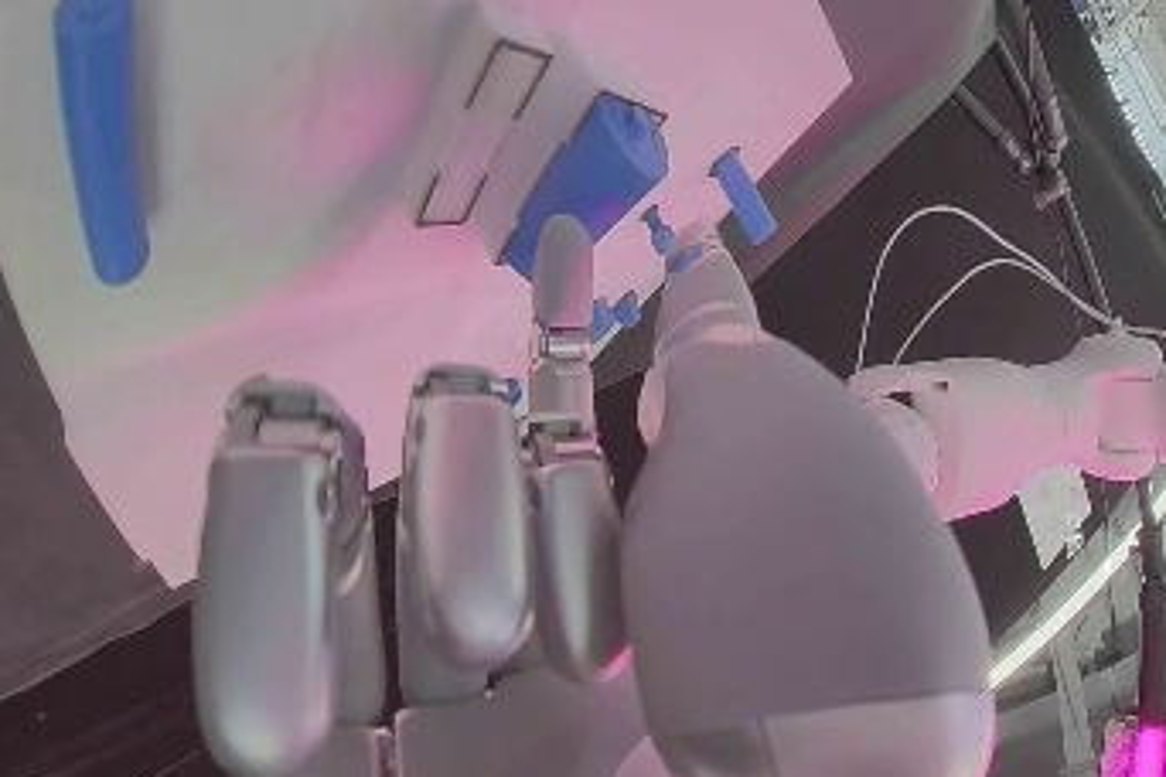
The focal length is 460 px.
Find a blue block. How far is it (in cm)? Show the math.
Pixel: (591, 175)
Edges: (547, 163), (618, 216)
Apparent size = √((618 − 547)² + (216 − 163)²) = 89 px
Real size ≈ 2.5 cm
Depth = focal length × real size ÷ apparent size = 460 × 2.5 ÷ 89 = 12.9 cm
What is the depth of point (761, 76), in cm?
20.0
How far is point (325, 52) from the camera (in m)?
0.076
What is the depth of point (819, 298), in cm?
71.9
